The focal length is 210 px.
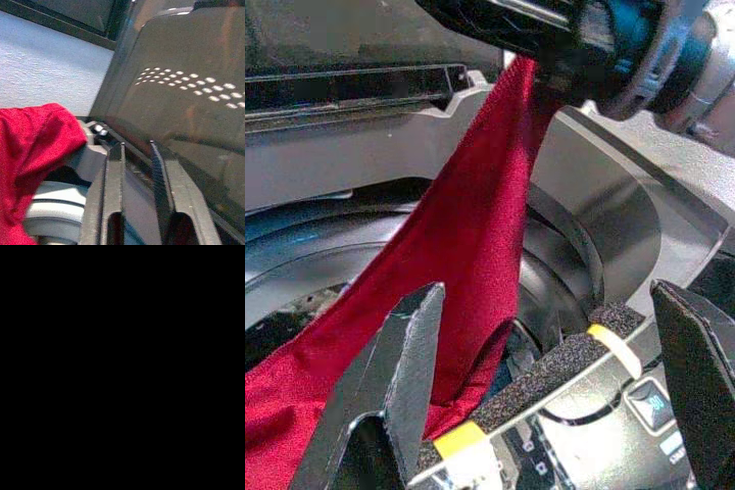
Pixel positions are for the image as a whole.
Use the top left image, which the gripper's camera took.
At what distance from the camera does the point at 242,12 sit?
0.249m

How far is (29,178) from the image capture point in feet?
1.035

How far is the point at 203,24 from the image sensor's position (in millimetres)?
286

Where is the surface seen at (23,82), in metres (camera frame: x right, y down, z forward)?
(-0.226, -0.091, 0.464)

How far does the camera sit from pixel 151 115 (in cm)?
34.1

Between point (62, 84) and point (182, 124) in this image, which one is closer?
point (182, 124)

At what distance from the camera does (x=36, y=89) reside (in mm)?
489

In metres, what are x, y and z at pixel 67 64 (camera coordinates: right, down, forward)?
(-0.137, -0.143, 0.504)

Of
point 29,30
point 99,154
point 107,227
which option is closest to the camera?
point 107,227

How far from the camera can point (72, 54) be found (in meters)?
0.499

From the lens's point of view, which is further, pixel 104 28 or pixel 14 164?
pixel 104 28

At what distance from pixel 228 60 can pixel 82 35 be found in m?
0.355

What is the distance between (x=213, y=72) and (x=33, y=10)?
36.3 centimetres

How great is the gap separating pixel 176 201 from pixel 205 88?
0.770 feet

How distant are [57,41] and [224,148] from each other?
40.4cm

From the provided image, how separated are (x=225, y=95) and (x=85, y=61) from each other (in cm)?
37.5

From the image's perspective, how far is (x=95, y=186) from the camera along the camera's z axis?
7.8 cm

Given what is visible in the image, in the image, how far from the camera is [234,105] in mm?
248

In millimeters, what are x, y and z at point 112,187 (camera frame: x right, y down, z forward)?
(-4, 24, 75)

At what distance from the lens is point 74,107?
0.580 metres

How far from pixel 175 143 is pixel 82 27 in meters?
0.383

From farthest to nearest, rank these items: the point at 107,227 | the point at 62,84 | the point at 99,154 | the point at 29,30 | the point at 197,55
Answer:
the point at 62,84 > the point at 29,30 > the point at 99,154 > the point at 197,55 > the point at 107,227

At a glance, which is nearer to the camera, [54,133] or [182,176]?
[182,176]
